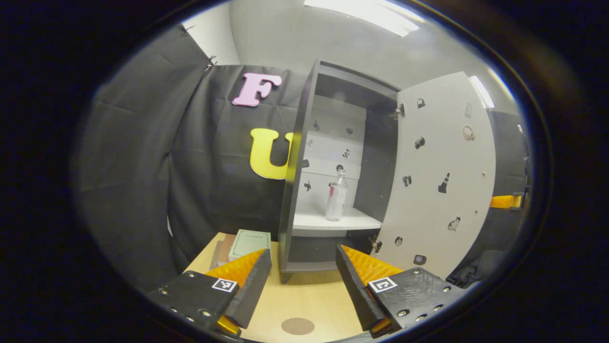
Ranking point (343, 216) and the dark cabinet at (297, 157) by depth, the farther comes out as point (343, 216).
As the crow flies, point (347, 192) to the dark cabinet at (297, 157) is 46.5 centimeters.
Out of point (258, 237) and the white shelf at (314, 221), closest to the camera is the white shelf at (314, 221).
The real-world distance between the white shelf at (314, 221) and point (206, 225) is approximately 75.2 centimeters.
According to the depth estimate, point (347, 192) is 77.7 centimeters from the camera.
